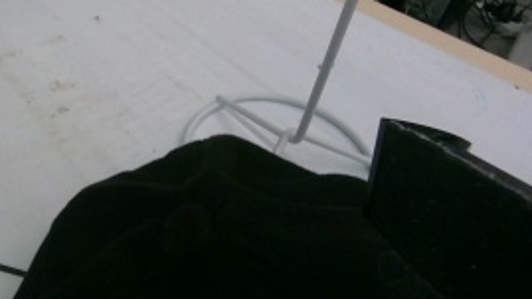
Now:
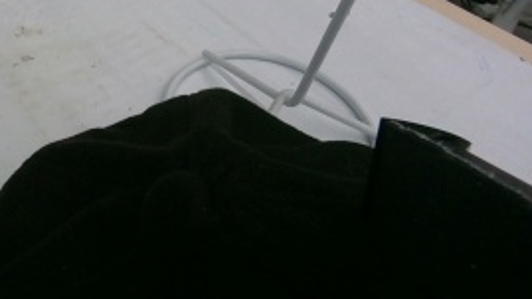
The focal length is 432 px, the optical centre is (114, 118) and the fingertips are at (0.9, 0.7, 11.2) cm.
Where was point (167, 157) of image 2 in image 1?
[182, 195]
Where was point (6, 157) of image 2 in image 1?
[51, 197]
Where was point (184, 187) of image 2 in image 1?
[196, 218]
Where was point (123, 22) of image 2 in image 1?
[145, 73]
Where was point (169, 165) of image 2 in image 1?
[184, 201]
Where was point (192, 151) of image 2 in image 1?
[200, 189]
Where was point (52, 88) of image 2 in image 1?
[86, 135]
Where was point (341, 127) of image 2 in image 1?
[341, 159]
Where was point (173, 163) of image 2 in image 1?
[186, 198]
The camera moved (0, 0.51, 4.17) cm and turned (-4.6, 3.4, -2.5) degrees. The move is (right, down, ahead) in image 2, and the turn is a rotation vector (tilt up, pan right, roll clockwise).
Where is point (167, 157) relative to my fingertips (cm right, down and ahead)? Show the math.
In image 1: (182, 195)
Lens distortion: small
Without the rotation = (182, 195) rotated by (4.6, -3.4, 2.5) degrees = (153, 161)
Shift in x = 153 − 167 = -14 px
Pixels from centre = 153 − 114 = 39 px
Depth = (focal length × move right − pixels from centre × move ahead) / shift = (432 × 0 − 39 × 4.17) / (-14) = (0 − 162.63) / (-14) = -162.63 / (-14) = 11.6 cm
Right of the camera = (x − centre x) × depth / focal length = (167 − 114) × 11.6 / 432 = 1.4 cm
Down from the camera = (y − centre y) × depth / focal length = (157 − 118) × 11.6 / 432 = 1.0 cm
From the fingertips = (right, down, depth) − fingertips = (1.4, 1.0, 11.6) − (0.9, 0.7, 11.2) = (0.5, 0.3, 0.4) cm
Is that point where the fingertips would close? yes
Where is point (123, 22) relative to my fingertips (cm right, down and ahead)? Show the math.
In image 1: (145, 73)
Lens distortion: small
Without the rotation = (145, 73) rotated by (4.6, -3.4, 2.5) degrees = (122, 39)
Shift in y = 39 − 22 = 17 px
Pixels from centre = 39 − 118 = -79 px
Depth = (focal length × move down − pixels from centre × move ahead) / shift = (432 × 0.51 − (-79) × 4.17) / 17 = (220.32 − (-329.43)) / 17 = 549.75 / 17 = 32.3 cm
Right of the camera = (x − centre x) × depth / focal length = (123 − 114) × 32.3 / 432 = 0.7 cm
Down from the camera = (y − centre y) × depth / focal length = (22 − 118) × 32.3 / 432 = -7.2 cm
From the fingertips = (right, down, depth) − fingertips = (0.7, -7.2, 32.3) − (0.9, 0.7, 11.2) = (-0.2, -7.9, 21.1) cm
Is that point where the fingertips would close? no
